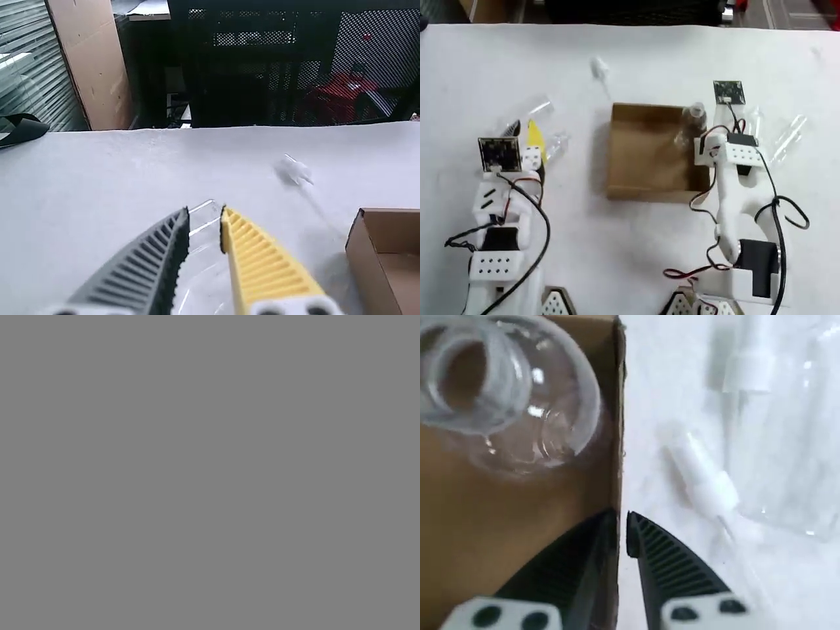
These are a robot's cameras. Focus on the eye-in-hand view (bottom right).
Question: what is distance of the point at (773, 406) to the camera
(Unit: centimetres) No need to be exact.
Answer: Depth: 16 cm.

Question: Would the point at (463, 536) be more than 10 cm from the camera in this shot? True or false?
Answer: True

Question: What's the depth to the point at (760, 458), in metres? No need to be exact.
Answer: The camera is 0.16 m from the point at (760, 458).

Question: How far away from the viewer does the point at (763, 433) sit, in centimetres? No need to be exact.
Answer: Roughly 16 cm.

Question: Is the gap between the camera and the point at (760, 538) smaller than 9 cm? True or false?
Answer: False

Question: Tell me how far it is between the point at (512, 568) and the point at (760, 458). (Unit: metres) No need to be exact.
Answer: Just about 0.14 m.

